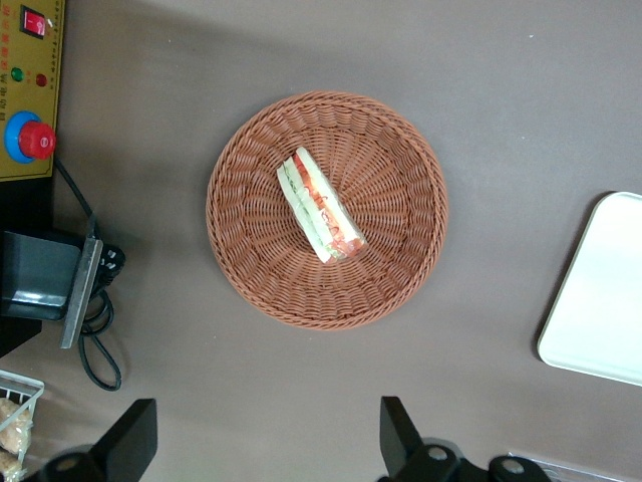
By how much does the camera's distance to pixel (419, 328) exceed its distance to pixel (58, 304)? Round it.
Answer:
The gap is 4 in.
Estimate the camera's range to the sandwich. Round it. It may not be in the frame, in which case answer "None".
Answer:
Looks like 17 in.
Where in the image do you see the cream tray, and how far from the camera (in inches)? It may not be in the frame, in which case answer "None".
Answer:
(601, 300), 22 in
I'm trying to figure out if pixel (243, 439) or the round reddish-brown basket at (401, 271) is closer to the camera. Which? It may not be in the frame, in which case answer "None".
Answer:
Going with the round reddish-brown basket at (401, 271).
